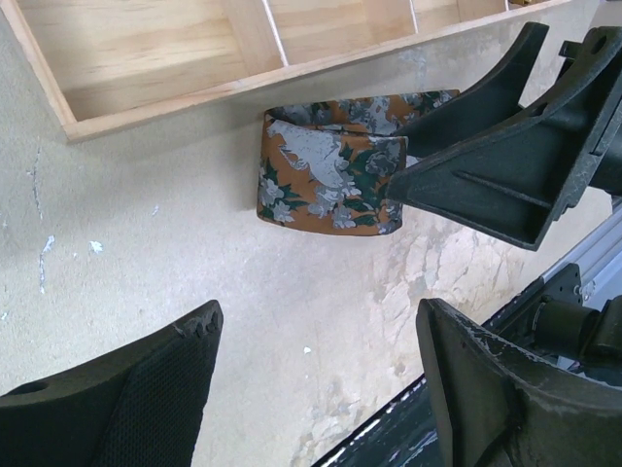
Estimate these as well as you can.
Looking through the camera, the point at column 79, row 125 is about 18.9 centimeters away.
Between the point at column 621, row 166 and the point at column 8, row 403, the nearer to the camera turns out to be the point at column 8, row 403.
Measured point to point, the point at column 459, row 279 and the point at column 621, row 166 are 22.2 centimeters apart.
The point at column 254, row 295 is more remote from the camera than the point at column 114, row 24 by 6.4 centimeters.
